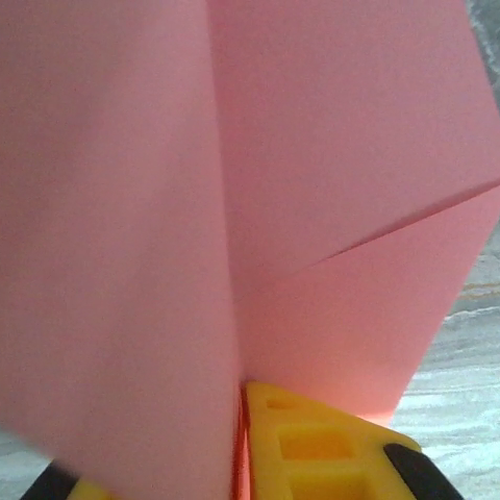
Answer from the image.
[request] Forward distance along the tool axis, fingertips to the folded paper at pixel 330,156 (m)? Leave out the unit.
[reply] 0.008
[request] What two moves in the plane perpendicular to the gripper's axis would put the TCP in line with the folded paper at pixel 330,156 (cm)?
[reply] 1.7 to the right, 5.5 up
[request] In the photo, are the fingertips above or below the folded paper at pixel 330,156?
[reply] below
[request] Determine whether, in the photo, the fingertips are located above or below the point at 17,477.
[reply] above
